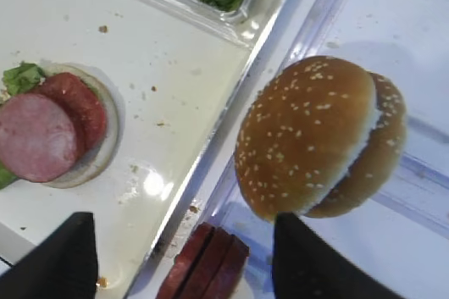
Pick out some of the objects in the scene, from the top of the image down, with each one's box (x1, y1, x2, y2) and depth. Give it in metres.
1. sesame burger bun: [235, 56, 380, 221], 0.185 m
2. red sausage slice: [35, 72, 108, 150], 0.291 m
3. sesame burger bun: [306, 73, 407, 218], 0.189 m

